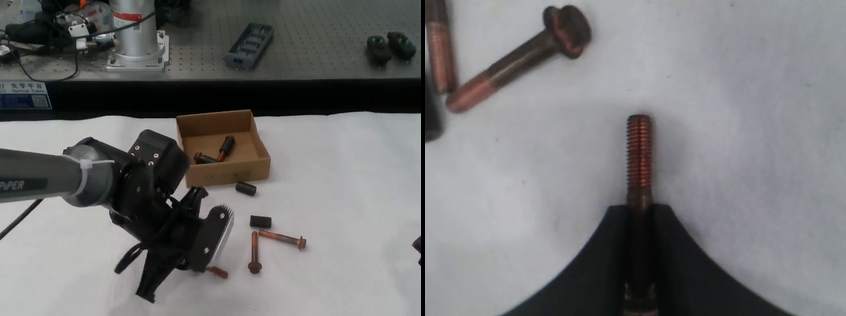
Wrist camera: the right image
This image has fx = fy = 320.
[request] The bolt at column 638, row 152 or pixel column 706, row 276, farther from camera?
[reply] bolt at column 638, row 152
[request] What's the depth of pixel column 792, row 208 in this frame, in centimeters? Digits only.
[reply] 10.8
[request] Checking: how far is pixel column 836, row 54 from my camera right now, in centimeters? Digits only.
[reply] 10.2
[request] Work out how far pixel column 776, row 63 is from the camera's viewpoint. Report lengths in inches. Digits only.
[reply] 4.2
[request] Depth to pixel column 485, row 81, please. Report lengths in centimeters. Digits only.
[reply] 12.6
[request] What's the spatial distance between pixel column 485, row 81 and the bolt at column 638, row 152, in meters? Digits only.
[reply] 0.067
